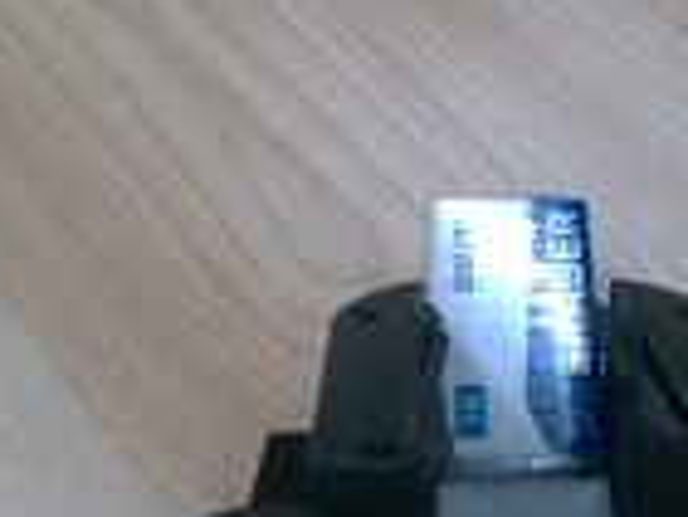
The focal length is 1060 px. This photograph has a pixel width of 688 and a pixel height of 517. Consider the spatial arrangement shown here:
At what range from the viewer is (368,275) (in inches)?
4.95

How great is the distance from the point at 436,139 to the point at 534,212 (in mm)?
43

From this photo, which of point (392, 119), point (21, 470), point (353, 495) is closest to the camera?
point (353, 495)

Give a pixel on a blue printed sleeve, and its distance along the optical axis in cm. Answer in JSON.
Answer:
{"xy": [519, 373], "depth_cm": 8.8}

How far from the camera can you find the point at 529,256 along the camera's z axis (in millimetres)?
93

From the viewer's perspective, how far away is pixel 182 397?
0.392ft

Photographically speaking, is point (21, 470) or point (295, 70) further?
point (295, 70)

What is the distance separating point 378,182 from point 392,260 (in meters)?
0.012

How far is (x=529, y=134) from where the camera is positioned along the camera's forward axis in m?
0.135

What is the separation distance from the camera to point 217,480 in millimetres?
114

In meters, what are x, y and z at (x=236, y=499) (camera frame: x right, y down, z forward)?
(-0.011, 0.026, 0.112)

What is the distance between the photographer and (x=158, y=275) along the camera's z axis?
12.9 cm

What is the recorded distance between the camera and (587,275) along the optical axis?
0.091 metres

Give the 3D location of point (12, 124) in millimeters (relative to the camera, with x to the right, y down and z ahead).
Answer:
(-43, -17, 144)

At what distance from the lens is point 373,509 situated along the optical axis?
0.069m

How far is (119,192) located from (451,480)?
0.069m

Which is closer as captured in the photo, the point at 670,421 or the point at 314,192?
the point at 670,421

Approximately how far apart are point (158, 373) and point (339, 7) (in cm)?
5.9
